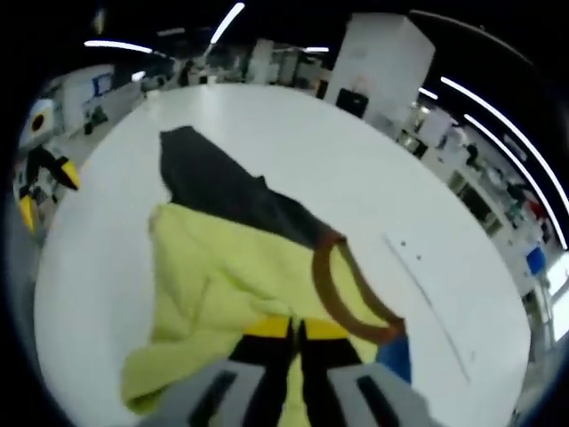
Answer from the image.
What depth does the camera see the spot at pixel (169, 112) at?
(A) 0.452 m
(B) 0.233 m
(A)

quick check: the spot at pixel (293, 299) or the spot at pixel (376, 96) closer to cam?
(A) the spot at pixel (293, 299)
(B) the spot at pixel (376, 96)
(A)

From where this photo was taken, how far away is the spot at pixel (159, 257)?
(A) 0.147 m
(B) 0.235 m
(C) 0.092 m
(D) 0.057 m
(A)

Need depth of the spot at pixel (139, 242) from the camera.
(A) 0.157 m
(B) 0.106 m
(A)

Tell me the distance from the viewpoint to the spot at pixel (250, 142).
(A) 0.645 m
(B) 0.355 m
(B)

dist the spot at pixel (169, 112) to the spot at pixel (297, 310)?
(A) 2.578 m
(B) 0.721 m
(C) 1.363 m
(B)

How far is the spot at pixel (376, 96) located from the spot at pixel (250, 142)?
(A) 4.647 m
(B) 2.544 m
(B)

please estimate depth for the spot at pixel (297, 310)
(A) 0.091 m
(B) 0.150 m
(B)

